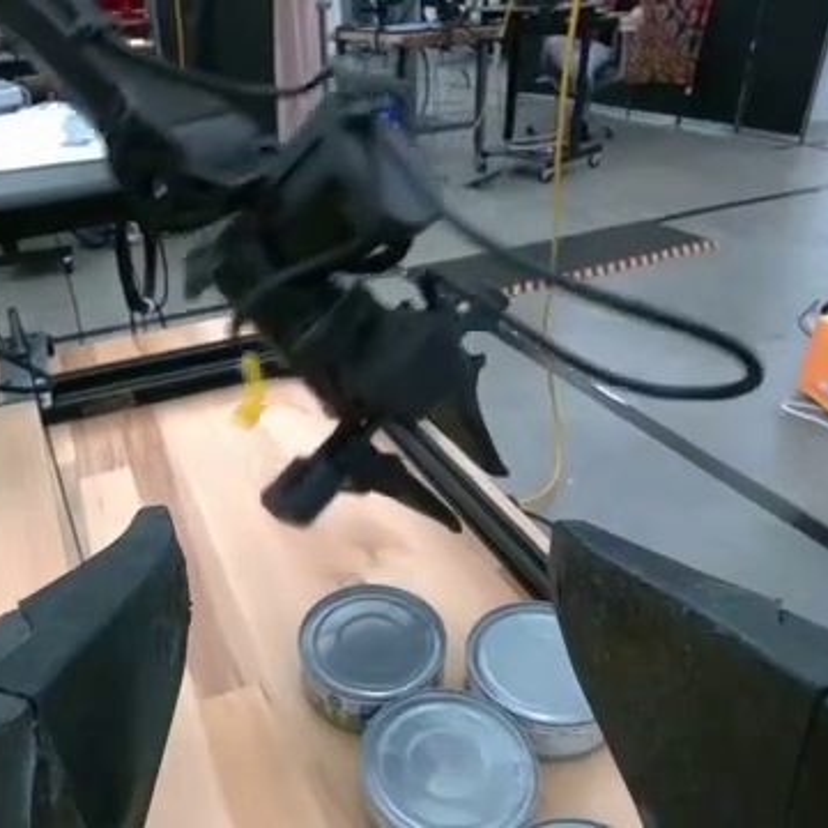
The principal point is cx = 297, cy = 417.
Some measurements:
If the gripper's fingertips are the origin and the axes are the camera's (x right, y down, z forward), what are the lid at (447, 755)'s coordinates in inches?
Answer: (2.3, 5.7, 10.1)
